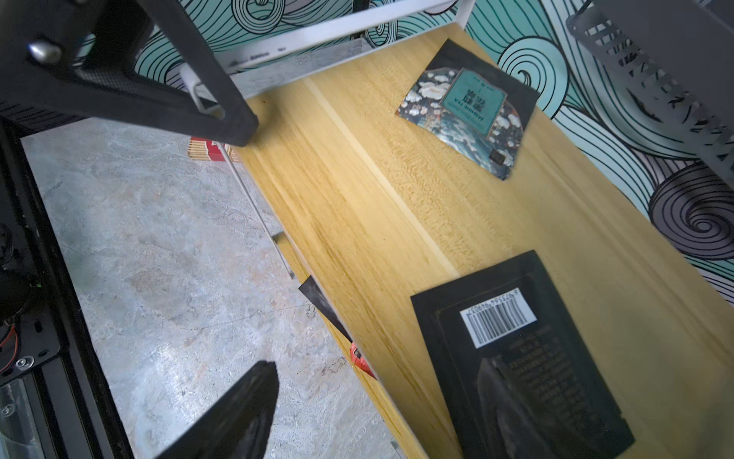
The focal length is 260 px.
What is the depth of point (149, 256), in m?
0.401
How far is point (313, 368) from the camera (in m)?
0.395
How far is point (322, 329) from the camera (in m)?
0.414
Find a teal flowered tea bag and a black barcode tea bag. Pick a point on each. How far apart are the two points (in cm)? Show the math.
Teal flowered tea bag: pixel (467, 115), depth: about 16.7 cm
Black barcode tea bag: pixel (517, 337), depth: about 12.2 cm
Difference across the image: about 11.6 cm
Depth difference = 16.7 - 12.2 = 4.5 cm
Distance = sqrt(difference across the image^2 + depth difference^2) = sqrt(11.6^2 + 4.5^2) = 12.4 cm
